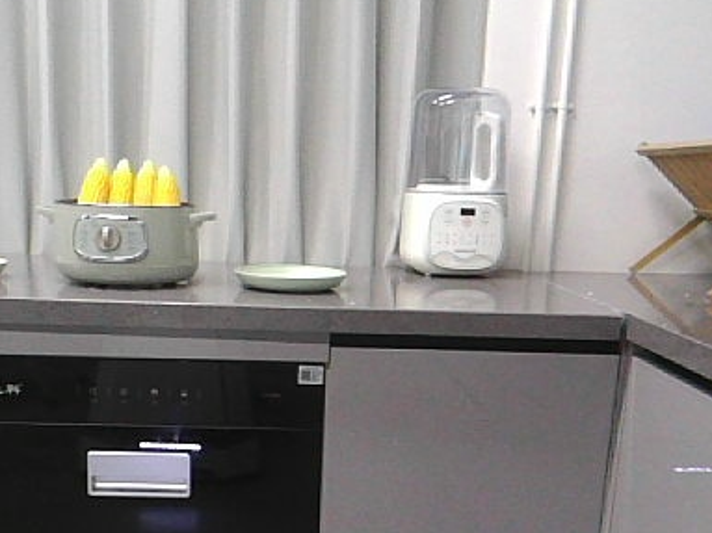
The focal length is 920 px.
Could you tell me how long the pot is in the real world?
0.26m
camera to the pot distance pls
1.54m
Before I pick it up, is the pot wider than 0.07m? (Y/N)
Y
